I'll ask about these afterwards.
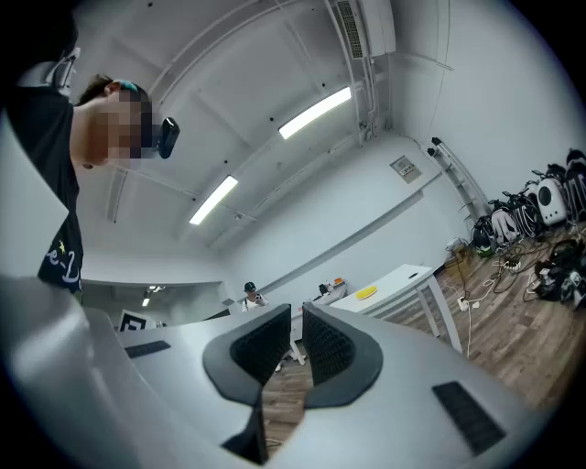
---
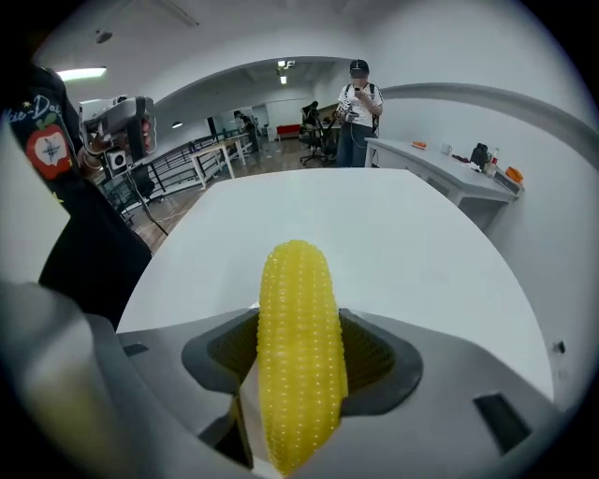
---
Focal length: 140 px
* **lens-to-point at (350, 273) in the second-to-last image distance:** 250 cm
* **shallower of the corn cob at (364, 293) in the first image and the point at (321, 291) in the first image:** The corn cob at (364, 293) in the first image
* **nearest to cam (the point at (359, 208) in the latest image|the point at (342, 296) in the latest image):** The point at (342, 296) in the latest image
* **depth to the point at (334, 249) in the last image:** 21 cm
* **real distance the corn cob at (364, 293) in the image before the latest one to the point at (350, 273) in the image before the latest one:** 170 cm
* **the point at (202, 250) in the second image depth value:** 24 cm
